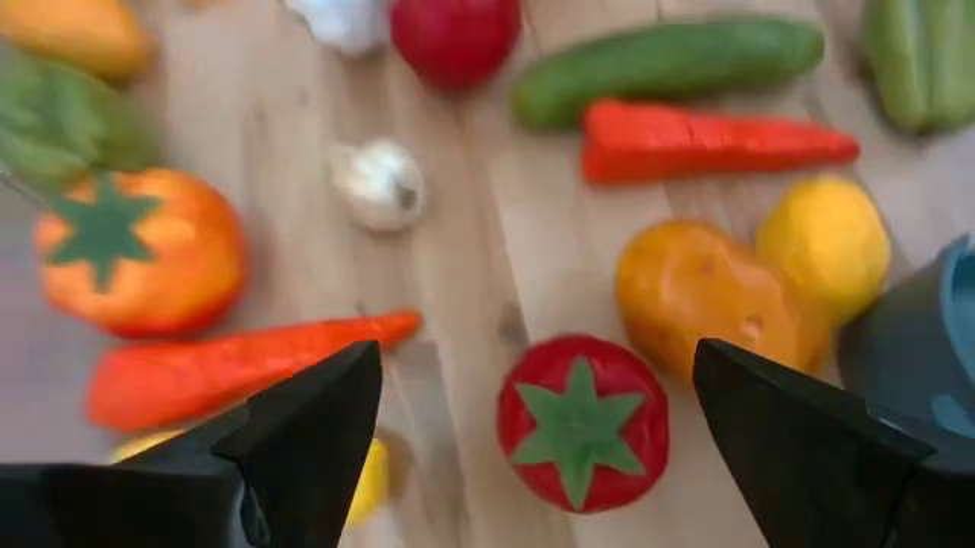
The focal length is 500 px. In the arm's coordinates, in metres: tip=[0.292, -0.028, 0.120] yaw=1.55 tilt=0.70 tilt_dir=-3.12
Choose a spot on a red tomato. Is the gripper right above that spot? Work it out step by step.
Red tomato: pixel (582, 422)
Going straight down, the gripper lands at: (528, 401)
Offset right in the picture ~ 0.018 m
Offset up in the picture ~ -0.007 m
Picture right, in the arm's axes = (cos(yaw), sin(yaw)) = (cos(1.55), sin(1.55)) = (0.021, 1.000)
Picture up, in the arm's axes = (-sin(yaw), cos(yaw)) = (-1.000, 0.021)
Move = offset right * picture right + offset up * picture up = 0.018 * (0.021, 1.000) + (-0.007) * (-1.000, 0.021) = (0.007, 0.018) m
New position = tip + move = (0.292, -0.028) + (0.007, 0.018) = (0.299, -0.010) m
Length of the move = sqrt(0.007**2 + 0.018**2) = 0.019 m
Lined up (within 0.02 m)? 0.019 < 0.02, so yes
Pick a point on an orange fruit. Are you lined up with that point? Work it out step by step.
Orange fruit: pixel (693, 297)
Going straight down, the gripper lands at: (528, 401)
Offset right in the picture ~ 0.067 m
Offset up in the picture ~ 0.041 m
Picture right, in the arm's axes = (cos(yaw), sin(yaw)) = (cos(1.55), sin(1.55)) = (0.021, 1.000)
Picture up, in the arm's axes = (-sin(yaw), cos(yaw)) = (-1.000, 0.021)
Move = offset right * picture right + offset up * picture up = 0.067 * (0.021, 1.000) + 0.041 * (-1.000, 0.021) = (-0.040, 0.068) m
New position = tip + move = (0.292, -0.028) + (-0.040, 0.068) = (0.252, 0.040) m
Length of the move = sqrt((-0.040)**2 + 0.068**2) = 0.079 m
Lined up (within 0.02 m)? 0.079 >= 0.02, so no
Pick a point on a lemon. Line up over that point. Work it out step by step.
Lemon: pixel (823, 239)
Going straight down, the gripper lands at: (528, 401)
Offset right in the picture ~ 0.126 m
Offset up in the picture ~ 0.067 m
Picture right, in the arm's axes = (cos(yaw), sin(yaw)) = (cos(1.55), sin(1.55)) = (0.021, 1.000)
Picture up, in the arm's axes = (-sin(yaw), cos(yaw)) = (-1.000, 0.021)
Move = offset right * picture right + offset up * picture up = 0.126 * (0.021, 1.000) + 0.067 * (-1.000, 0.021) = (-0.064, 0.127) m
New position = tip + move = (0.292, -0.028) + (-0.064, 0.127) = (0.228, 0.099) m
Length of the move = sqrt((-0.064)**2 + 0.127**2) = 0.142 m
Lined up before the move (within 0.02 m)? 0.142 >= 0.02, so no
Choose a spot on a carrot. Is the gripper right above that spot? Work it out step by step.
Carrot: pixel (230, 366)
Going straight down, the gripper lands at: (528, 401)
Offset right in the picture ~ -0.131 m
Offset up in the picture ~ 0.020 m
Picture right, in the arm's axes = (cos(yaw), sin(yaw)) = (cos(1.55), sin(1.55)) = (0.021, 1.000)
Picture up, in the arm's axes = (-sin(yaw), cos(yaw)) = (-1.000, 0.021)
Move = offset right * picture right + offset up * picture up = -0.131 * (0.021, 1.000) + 0.020 * (-1.000, 0.021) = (-0.023, -0.131) m
New position = tip + move = (0.292, -0.028) + (-0.023, -0.131) = (0.269, -0.159) m
Length of the move = sqrt((-0.023)**2 + (-0.131)**2) = 0.133 m
Lined up (within 0.02 m)? 0.133 >= 0.02, so no
